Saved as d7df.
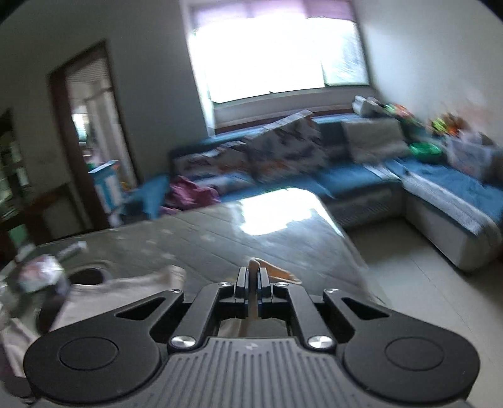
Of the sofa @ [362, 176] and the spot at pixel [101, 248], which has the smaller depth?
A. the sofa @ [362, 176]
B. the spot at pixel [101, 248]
B. the spot at pixel [101, 248]
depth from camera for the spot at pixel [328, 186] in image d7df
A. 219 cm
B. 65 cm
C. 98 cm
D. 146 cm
D. 146 cm
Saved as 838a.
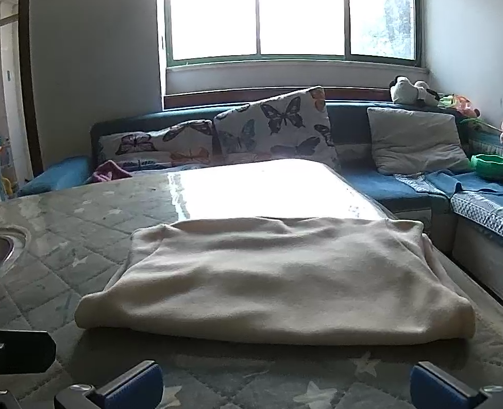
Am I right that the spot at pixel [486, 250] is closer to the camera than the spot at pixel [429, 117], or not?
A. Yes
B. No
A. Yes
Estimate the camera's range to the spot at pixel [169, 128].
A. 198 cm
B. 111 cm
A. 198 cm
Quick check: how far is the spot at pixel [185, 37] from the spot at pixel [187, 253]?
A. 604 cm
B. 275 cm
B. 275 cm
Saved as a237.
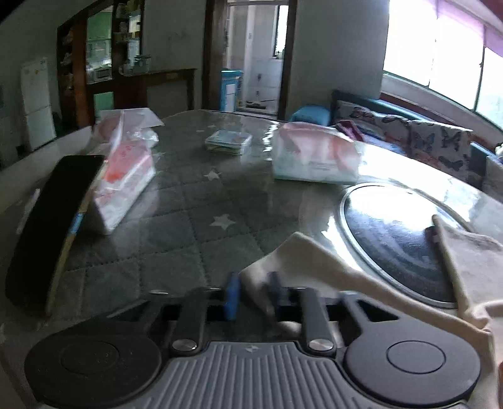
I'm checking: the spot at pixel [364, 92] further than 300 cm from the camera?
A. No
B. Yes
A. No
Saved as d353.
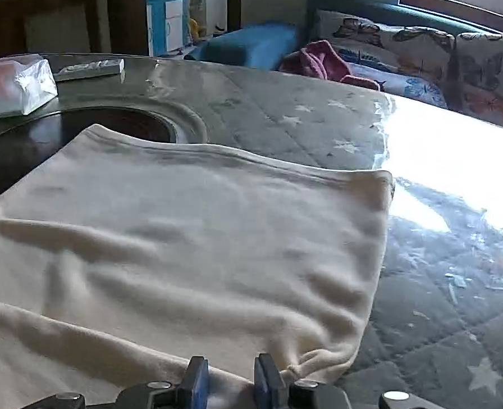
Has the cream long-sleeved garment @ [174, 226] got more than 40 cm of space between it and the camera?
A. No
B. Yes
A. No
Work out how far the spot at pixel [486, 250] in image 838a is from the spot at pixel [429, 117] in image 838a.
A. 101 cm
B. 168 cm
A. 101 cm
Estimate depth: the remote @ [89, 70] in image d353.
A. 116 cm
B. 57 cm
B. 57 cm
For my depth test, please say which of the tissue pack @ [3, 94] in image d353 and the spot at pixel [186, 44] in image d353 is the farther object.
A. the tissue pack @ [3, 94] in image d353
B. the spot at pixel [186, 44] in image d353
B. the spot at pixel [186, 44] in image d353
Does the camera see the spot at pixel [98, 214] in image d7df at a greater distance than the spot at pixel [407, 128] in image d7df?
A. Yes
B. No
A. Yes
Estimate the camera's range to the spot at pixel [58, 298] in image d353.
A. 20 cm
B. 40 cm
A. 20 cm
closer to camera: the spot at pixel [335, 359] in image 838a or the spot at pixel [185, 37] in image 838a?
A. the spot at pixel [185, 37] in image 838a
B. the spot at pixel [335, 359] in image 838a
B. the spot at pixel [335, 359] in image 838a
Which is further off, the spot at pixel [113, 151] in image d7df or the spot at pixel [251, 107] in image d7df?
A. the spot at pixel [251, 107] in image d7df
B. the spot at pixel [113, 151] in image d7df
B. the spot at pixel [113, 151] in image d7df
